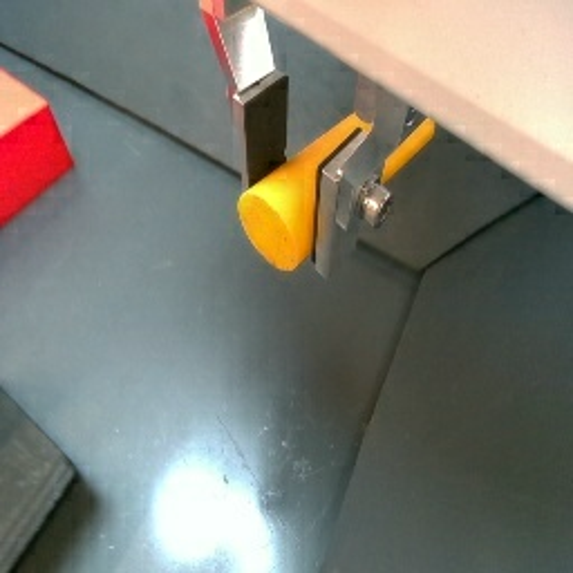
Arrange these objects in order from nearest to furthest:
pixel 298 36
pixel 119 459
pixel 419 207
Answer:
pixel 119 459
pixel 419 207
pixel 298 36

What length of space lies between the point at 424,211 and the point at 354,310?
0.073m

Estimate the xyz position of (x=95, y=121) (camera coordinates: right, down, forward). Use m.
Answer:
(-0.192, -0.128, 0.360)

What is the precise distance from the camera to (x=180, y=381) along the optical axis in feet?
0.750

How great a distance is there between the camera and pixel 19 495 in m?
0.191

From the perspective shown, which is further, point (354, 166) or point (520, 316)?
point (520, 316)

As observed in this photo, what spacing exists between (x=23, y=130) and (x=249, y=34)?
0.258 metres

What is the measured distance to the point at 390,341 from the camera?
0.241m

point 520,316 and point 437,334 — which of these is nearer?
point 520,316

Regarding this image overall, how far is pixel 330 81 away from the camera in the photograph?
0.880 feet

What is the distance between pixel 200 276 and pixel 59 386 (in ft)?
0.356

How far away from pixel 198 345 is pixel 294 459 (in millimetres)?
87

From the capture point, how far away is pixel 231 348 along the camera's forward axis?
24.0cm

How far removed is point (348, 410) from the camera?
0.719 feet

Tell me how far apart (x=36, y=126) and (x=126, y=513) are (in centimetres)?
24.8

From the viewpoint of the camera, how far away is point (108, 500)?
0.196 metres

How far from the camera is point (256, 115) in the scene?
12.6 cm

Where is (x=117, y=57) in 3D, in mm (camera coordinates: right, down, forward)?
(-168, -178, 357)

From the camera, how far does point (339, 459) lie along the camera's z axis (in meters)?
0.205

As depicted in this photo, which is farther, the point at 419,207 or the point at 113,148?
the point at 113,148

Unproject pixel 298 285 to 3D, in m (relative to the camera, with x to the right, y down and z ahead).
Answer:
(0.014, -0.001, 0.263)

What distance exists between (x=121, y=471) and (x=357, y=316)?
16.8 cm

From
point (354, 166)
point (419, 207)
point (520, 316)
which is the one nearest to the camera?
point (354, 166)
